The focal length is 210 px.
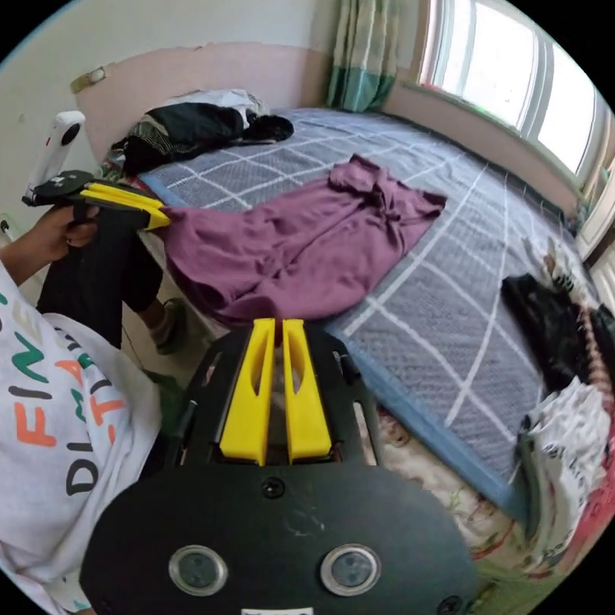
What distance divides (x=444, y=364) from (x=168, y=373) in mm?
895

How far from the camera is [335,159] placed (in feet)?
2.125

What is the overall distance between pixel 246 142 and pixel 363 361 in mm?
858

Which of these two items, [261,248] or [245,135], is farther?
[245,135]

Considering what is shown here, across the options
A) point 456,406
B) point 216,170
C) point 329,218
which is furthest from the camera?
point 216,170

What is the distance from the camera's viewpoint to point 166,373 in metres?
0.717

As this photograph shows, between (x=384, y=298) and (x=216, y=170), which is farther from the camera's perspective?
(x=216, y=170)

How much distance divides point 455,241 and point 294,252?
430 mm

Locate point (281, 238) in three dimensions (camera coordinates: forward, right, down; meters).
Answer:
(0.359, -0.043, -0.120)

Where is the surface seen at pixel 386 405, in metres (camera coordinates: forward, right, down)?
(0.247, 0.102, 0.122)

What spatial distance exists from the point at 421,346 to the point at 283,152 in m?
0.721

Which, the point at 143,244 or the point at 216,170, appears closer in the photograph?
the point at 143,244

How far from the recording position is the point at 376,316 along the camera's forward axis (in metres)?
0.318

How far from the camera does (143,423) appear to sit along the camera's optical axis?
0.240 m

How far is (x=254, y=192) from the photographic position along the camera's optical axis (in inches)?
18.31

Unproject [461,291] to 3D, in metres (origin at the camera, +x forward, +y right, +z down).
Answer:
(0.376, 0.312, -0.037)

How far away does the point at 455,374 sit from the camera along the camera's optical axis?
28.0 centimetres

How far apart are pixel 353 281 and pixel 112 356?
430 mm

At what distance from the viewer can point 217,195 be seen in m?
0.444

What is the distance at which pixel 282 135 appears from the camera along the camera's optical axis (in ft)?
2.297

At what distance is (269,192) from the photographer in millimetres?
476

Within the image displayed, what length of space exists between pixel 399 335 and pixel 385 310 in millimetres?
45

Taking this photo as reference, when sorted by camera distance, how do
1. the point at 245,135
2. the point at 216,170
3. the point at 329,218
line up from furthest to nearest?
the point at 245,135
the point at 216,170
the point at 329,218
